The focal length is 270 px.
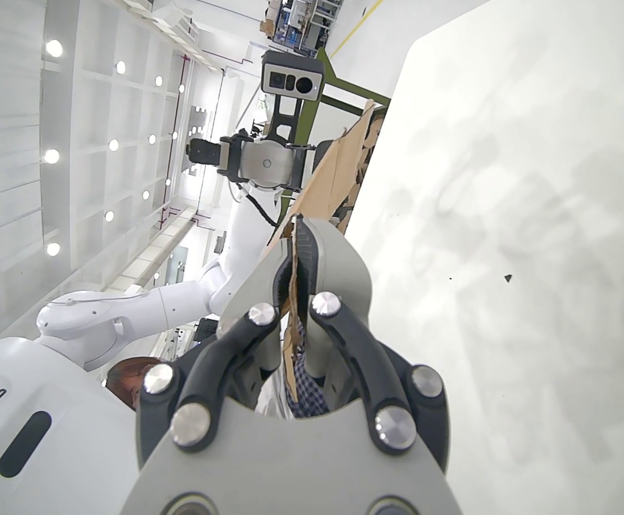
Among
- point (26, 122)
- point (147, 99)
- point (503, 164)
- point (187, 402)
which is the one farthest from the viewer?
point (147, 99)

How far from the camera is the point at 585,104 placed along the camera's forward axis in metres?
0.21

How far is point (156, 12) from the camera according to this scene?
359.6 centimetres

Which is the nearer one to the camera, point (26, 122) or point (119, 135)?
point (26, 122)

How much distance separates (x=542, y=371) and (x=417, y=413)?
242mm

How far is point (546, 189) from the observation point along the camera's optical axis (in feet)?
0.80

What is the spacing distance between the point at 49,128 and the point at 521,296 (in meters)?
5.58

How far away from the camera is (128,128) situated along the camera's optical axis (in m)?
4.78

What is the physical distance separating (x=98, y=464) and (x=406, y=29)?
239.6 cm

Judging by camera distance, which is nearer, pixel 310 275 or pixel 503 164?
pixel 310 275

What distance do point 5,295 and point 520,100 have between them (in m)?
5.35

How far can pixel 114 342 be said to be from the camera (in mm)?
492

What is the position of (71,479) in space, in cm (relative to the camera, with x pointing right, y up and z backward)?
(-25.4, -23.7, -26.7)

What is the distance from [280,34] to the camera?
361.8cm

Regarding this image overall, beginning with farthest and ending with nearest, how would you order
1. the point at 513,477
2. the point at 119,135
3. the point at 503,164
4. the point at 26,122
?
the point at 119,135 → the point at 26,122 → the point at 503,164 → the point at 513,477

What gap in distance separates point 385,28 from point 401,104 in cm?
210.1

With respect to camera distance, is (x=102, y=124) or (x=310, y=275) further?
(x=102, y=124)

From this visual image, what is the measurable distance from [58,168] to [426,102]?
5.30m

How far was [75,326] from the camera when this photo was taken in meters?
0.43

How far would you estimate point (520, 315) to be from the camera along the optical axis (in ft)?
0.84

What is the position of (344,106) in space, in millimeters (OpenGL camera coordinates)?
(139, 672, -1150)

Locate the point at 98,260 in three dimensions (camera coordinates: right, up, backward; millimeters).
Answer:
(-3968, -69, -4779)

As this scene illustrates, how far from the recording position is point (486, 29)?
337 mm
